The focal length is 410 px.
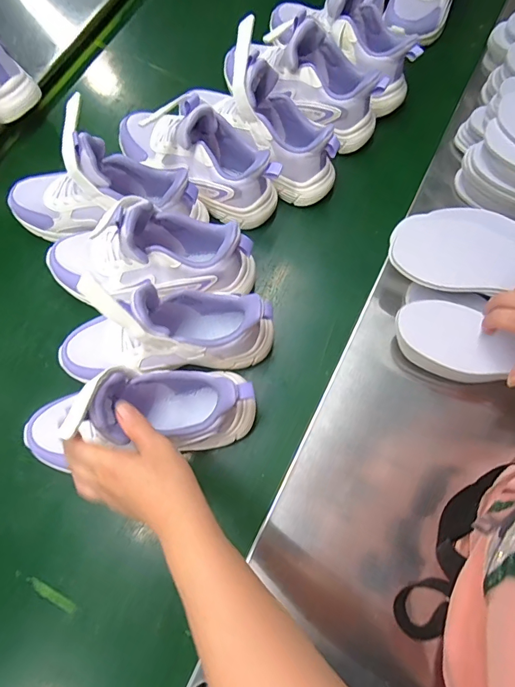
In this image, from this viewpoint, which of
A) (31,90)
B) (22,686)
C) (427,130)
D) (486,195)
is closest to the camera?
(22,686)

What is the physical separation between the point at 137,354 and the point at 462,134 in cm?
52.4

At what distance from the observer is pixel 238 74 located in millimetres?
466

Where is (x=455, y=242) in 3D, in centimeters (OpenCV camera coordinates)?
(20.9, -10.7, 43.1)

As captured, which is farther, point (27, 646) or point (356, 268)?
point (356, 268)

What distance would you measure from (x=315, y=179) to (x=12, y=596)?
587mm

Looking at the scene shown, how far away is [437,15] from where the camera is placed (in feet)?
2.127

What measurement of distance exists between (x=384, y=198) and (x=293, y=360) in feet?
0.906

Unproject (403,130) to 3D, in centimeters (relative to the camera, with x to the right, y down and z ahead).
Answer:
(21.9, -32.0, 61.2)

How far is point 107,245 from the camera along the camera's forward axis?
46.6cm

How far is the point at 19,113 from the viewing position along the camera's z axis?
566 millimetres

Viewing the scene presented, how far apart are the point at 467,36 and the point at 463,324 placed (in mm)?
549

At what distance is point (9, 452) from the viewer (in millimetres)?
468

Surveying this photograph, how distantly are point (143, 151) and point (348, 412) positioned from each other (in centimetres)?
42.6

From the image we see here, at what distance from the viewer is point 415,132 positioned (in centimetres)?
61.9

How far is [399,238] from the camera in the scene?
0.442 m

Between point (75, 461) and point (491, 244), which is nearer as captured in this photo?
point (75, 461)

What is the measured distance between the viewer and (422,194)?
1.771ft

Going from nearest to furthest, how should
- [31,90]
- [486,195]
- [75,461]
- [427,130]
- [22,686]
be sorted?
1. [75,461]
2. [22,686]
3. [486,195]
4. [31,90]
5. [427,130]

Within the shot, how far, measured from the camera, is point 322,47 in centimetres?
53.6

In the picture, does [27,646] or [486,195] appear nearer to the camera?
[27,646]

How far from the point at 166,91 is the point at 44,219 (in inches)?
26.42

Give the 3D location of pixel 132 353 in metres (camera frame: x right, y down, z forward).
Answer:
(-0.132, 0.011, 0.432)
